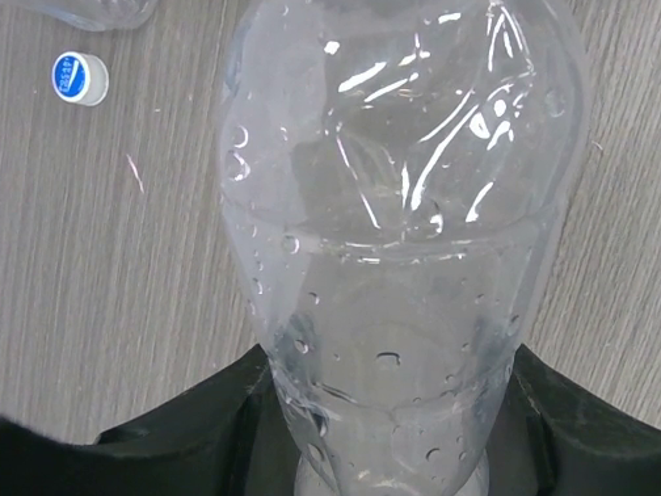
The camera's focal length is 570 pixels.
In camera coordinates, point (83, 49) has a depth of 37.2 cm.
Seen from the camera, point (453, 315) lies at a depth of 7.4 cm.
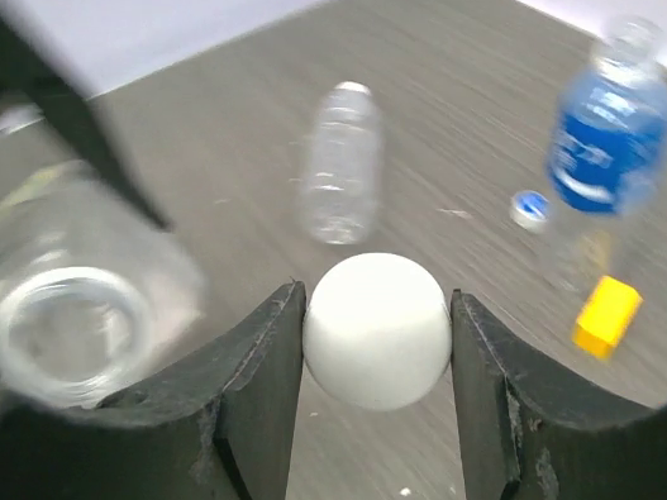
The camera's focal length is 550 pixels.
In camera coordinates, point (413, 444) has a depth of 35.3 cm.
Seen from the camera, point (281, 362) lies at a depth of 11.7 cm.
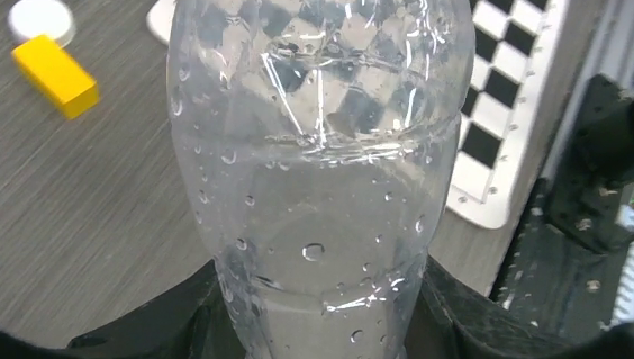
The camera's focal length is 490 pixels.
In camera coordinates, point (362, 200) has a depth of 7.6 cm.
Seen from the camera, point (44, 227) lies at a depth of 31.1 cm.
